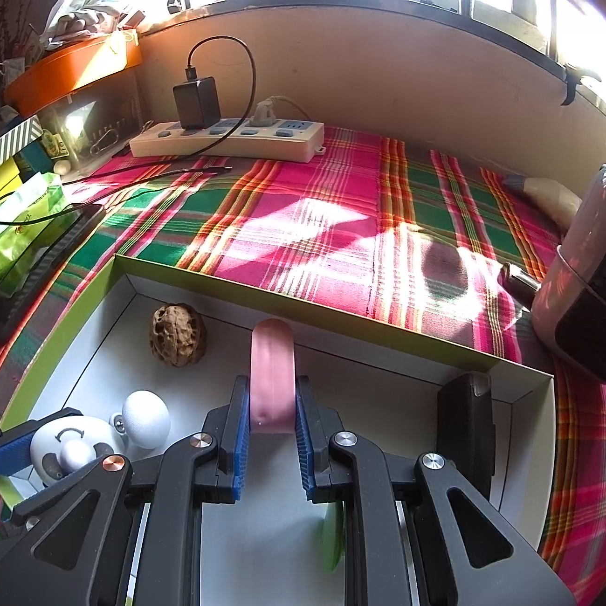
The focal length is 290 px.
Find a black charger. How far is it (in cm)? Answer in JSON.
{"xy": [196, 101], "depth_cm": 26.0}
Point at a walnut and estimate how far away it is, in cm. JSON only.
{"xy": [178, 331], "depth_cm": 12.2}
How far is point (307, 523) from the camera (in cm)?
9.4
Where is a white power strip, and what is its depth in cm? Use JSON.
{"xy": [287, 140], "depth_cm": 24.8}
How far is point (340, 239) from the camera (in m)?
0.188
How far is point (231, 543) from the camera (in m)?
0.091
